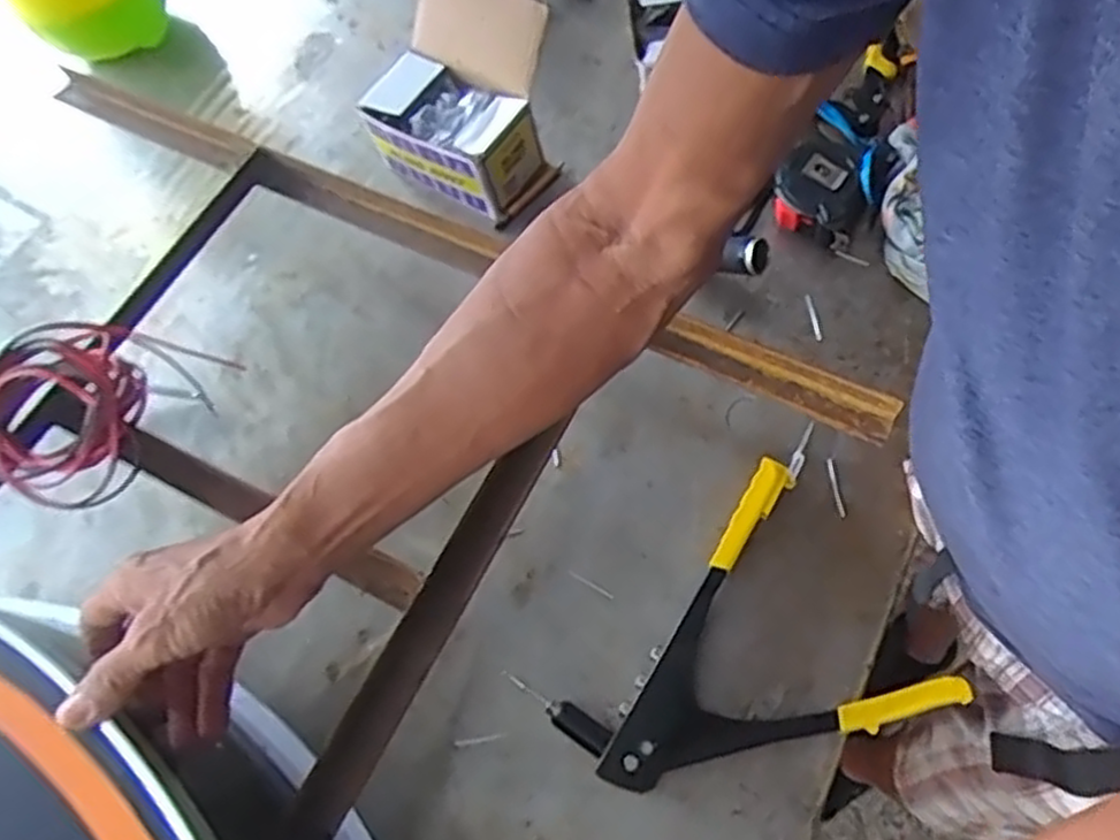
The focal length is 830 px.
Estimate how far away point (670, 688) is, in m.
0.533
